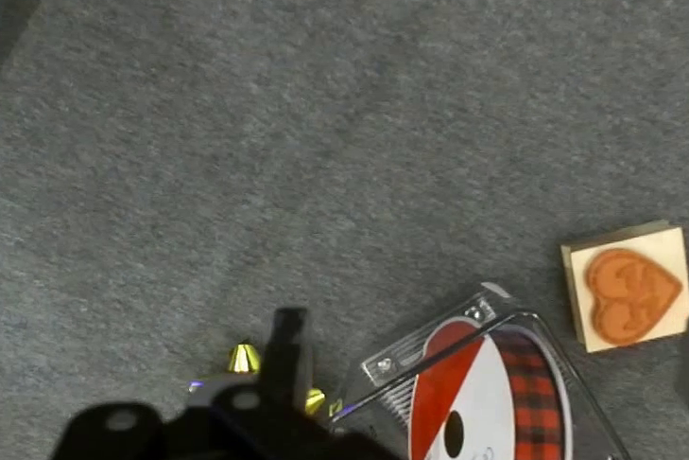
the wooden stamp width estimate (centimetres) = 5.4
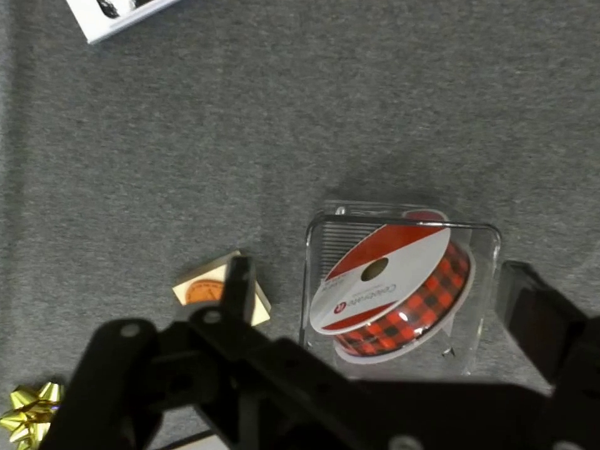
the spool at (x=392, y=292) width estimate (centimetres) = 8.4
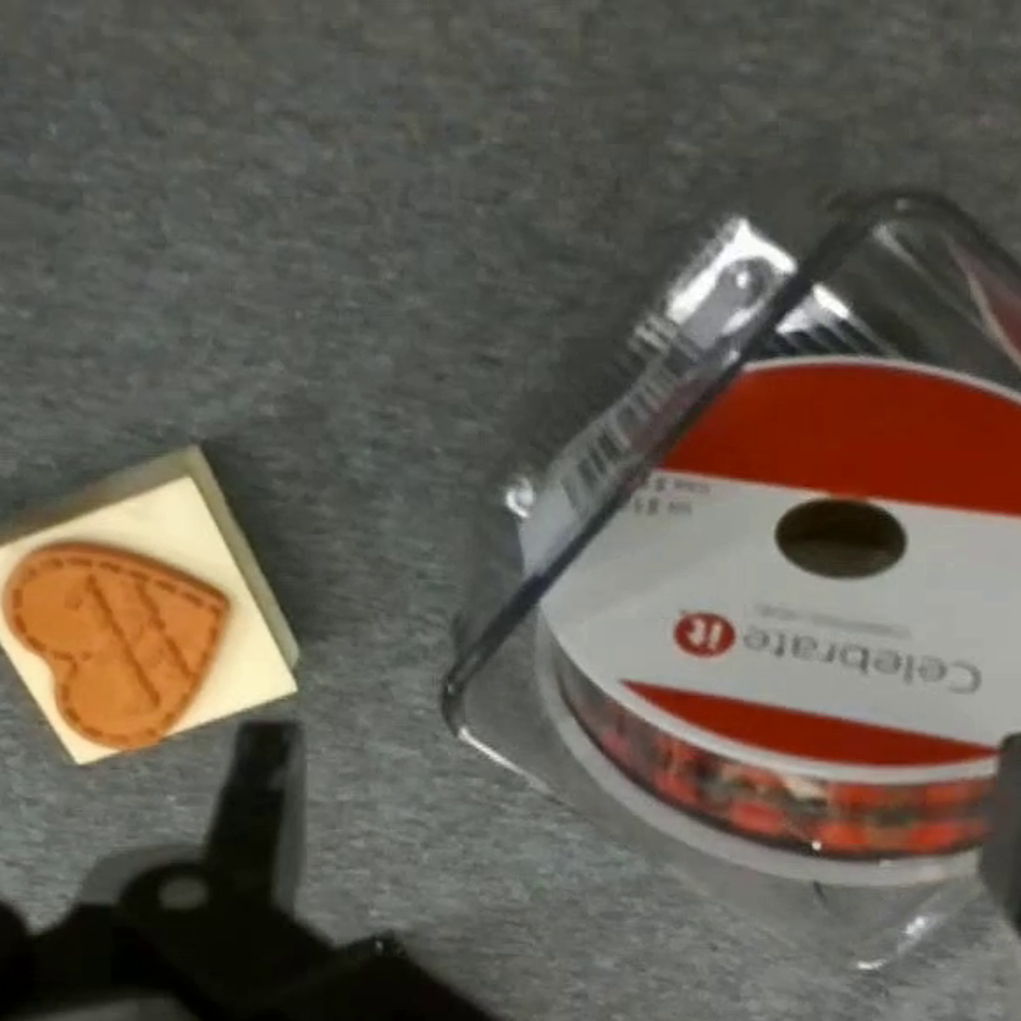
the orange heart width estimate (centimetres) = 4.1
